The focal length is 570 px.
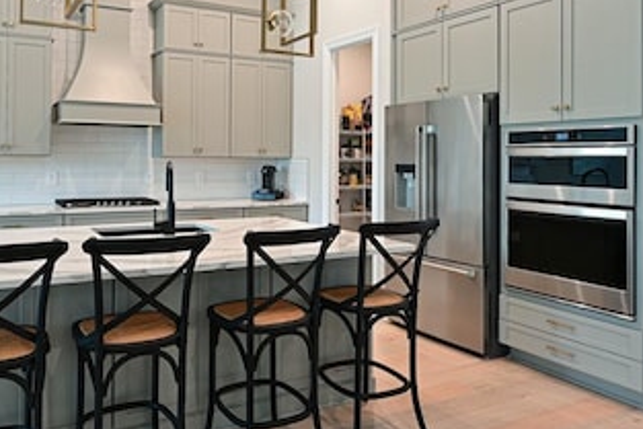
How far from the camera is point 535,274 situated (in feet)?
12.7

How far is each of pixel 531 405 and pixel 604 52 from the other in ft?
6.46

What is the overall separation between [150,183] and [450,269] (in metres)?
2.88

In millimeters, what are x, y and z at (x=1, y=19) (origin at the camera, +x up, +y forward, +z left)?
(1622, 4156, 2665)

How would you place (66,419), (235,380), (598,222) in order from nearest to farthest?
(66,419) → (235,380) → (598,222)

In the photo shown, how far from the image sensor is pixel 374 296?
2.88 metres

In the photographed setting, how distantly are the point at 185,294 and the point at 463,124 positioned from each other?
258 cm

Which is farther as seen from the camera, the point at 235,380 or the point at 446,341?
the point at 446,341

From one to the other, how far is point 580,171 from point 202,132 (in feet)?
10.7

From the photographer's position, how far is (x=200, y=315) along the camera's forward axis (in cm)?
270

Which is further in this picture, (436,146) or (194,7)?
(194,7)

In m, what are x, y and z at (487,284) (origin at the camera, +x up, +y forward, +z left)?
(-0.43, 4.10, -1.04)

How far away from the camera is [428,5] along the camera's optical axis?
14.3 ft

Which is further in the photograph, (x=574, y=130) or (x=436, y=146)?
(x=436, y=146)

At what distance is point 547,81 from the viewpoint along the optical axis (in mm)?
3685

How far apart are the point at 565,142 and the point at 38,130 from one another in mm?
3939

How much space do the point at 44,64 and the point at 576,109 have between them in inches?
157

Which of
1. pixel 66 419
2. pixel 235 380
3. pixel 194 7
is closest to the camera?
pixel 66 419

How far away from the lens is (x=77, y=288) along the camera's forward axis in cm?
234

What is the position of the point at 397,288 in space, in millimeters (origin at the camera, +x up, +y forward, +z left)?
(-617, 5298, -605)

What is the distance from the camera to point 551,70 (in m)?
3.66

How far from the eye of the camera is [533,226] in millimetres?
3841

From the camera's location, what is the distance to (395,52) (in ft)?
15.3
